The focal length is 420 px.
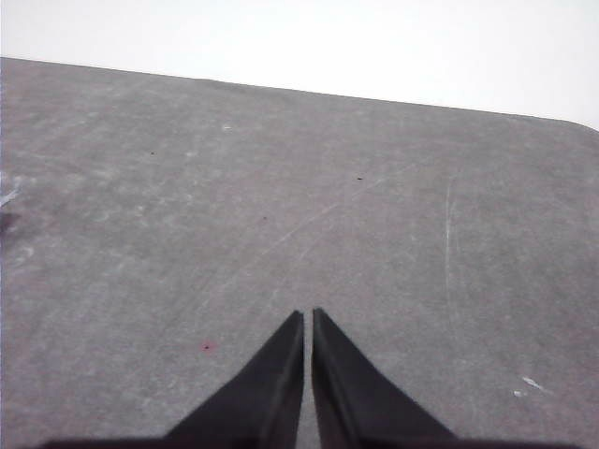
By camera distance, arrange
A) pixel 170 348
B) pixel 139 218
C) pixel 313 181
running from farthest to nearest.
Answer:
pixel 313 181
pixel 139 218
pixel 170 348

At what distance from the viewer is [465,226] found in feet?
1.28

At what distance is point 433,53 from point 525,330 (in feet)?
1.61

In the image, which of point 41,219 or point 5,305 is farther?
point 41,219

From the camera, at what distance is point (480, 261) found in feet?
1.14

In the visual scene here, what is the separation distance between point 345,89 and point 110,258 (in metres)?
0.49

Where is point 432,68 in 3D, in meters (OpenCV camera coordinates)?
(0.194, -0.239, 0.658)

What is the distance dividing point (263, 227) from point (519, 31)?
1.699 ft

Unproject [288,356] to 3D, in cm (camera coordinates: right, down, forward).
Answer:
(-0.4, 3.0, 9.4)

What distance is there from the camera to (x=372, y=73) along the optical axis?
670 mm

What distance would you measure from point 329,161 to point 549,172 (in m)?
0.27

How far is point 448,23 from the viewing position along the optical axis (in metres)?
0.62

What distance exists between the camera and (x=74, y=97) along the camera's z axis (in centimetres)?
57.7

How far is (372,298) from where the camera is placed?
0.982ft

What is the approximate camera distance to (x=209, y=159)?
1.507ft

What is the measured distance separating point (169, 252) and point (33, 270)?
0.09 m

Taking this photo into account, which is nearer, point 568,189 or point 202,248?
point 202,248

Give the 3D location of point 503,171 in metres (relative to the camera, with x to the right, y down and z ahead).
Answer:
(0.229, -0.060, 0.498)

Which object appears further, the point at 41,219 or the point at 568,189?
the point at 568,189

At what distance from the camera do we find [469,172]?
491mm

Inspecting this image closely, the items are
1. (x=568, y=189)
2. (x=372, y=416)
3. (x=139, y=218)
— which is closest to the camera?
(x=372, y=416)

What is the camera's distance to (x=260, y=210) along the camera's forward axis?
0.38 m

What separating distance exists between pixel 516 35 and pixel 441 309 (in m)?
0.51
